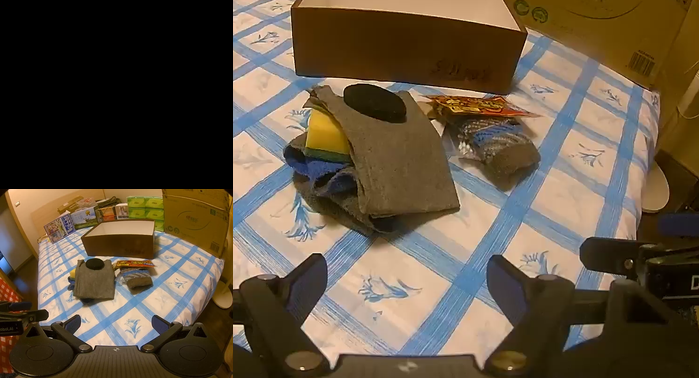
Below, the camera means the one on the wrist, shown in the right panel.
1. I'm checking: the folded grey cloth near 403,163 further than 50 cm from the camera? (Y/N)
N
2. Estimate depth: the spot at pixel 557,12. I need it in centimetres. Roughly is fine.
I'd say 70 cm.
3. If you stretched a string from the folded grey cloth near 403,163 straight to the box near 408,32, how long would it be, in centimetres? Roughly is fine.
Just about 22 cm.
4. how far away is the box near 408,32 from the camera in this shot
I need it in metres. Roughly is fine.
Somewhere near 0.45 m.
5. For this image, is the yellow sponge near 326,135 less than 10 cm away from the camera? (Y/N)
N
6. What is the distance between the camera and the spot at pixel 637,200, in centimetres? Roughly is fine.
Its depth is about 48 cm.
